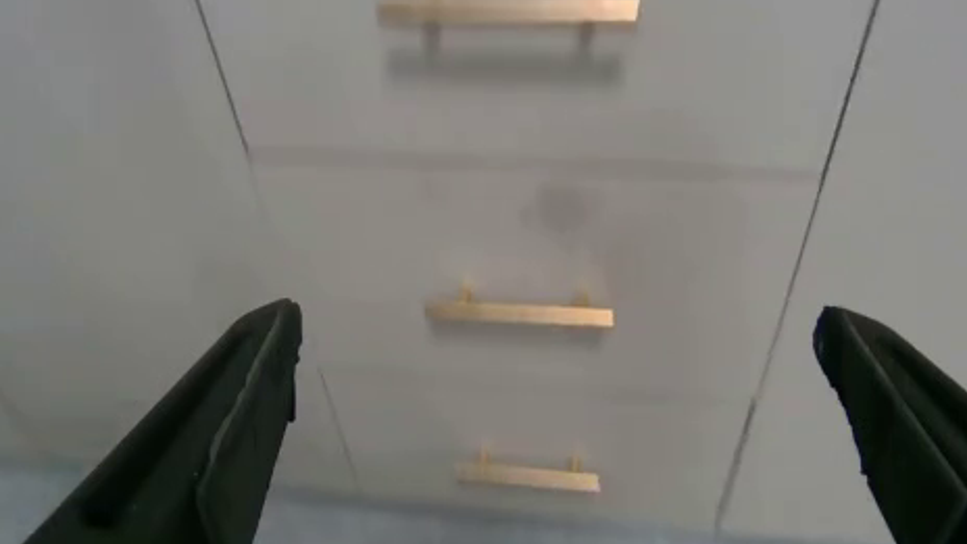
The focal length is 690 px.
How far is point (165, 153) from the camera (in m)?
0.487
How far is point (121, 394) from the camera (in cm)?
71.0
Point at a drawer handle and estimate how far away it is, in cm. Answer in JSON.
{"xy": [569, 480], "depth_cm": 71.3}
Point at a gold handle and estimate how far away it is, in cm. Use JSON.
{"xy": [436, 9], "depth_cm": 38.6}
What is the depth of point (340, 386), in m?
0.657
